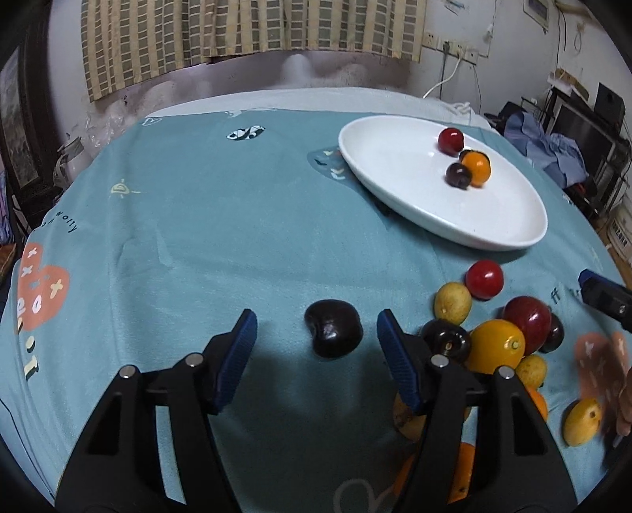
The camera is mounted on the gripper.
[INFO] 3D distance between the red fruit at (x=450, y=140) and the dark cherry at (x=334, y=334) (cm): 29.9
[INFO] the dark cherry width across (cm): 2.6
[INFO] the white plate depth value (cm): 24.6
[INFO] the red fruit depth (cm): 26.7
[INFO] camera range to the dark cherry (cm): 11.4
